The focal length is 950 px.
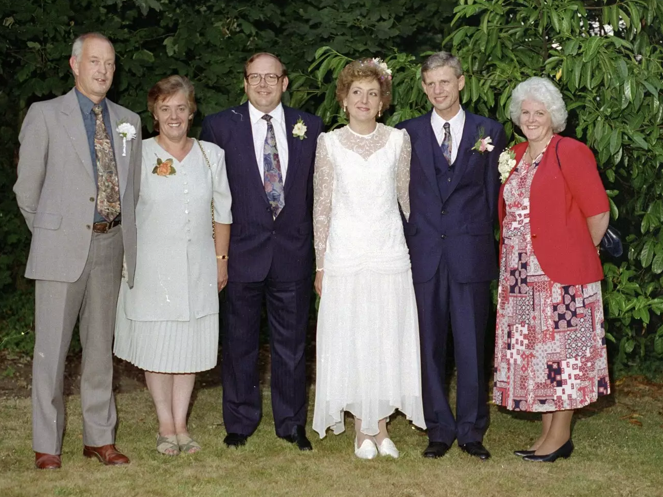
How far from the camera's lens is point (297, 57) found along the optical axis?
603 cm

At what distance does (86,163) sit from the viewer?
4010 mm

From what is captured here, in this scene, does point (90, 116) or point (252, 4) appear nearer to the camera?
point (90, 116)

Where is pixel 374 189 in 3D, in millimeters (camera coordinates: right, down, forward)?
(191, -265, 4253)

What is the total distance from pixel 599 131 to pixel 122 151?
2.19 meters

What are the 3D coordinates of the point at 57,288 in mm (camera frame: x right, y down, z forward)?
(-1159, 168, 4043)

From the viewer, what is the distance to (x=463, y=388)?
448 centimetres

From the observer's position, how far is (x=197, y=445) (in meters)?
4.49

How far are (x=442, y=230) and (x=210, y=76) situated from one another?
2.27 metres

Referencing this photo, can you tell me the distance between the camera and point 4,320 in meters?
7.42

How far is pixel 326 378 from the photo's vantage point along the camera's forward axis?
173 inches

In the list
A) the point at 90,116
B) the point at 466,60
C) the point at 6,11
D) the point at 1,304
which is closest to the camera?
the point at 90,116

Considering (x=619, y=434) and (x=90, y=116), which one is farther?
(x=619, y=434)

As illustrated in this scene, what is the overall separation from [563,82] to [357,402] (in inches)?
71.0

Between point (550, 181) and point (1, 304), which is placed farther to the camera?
point (1, 304)

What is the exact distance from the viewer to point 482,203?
14.5 ft

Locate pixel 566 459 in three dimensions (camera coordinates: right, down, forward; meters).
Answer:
(1.09, 0.98, 4.41)

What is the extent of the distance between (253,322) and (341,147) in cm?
95

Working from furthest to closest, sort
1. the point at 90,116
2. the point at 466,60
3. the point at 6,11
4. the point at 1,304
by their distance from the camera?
the point at 1,304 → the point at 6,11 → the point at 466,60 → the point at 90,116

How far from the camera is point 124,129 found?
13.5 ft

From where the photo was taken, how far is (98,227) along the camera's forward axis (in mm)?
4065

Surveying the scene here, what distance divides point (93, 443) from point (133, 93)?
97.5 inches

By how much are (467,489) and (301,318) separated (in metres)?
1.15
